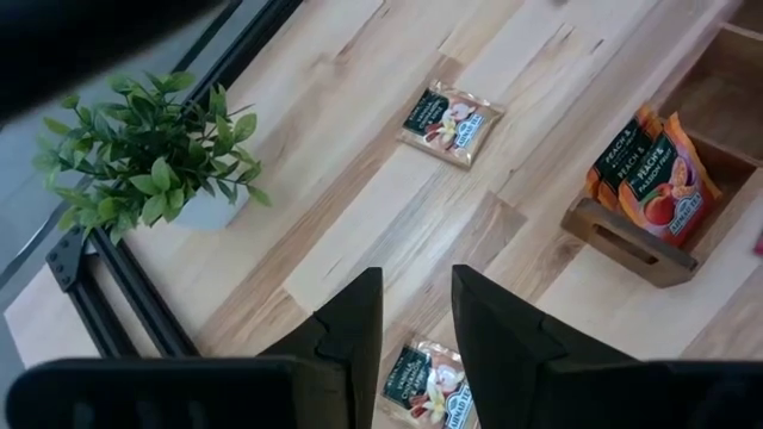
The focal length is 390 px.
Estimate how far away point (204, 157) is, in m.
0.31
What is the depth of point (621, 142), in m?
0.23
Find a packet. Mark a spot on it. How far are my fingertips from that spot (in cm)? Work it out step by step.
Where the fingertips would meet: at (419, 285), depth ≈ 11.0 cm
Packet: at (451, 119), depth ≈ 34.2 cm
Ahead = object depth - fingertip depth = 34.2 - 11.0 = 23.2 cm
Right of the fingertips ≈ 4.9 cm
Down from the fingertips ≈ -10.6 cm
Distance = sqrt(ahead^2 + right^2 + down^2) = sqrt(23.2^2 + 4.9^2 + (-10.6)^2) = 26.0 cm
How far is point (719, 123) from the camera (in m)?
0.27
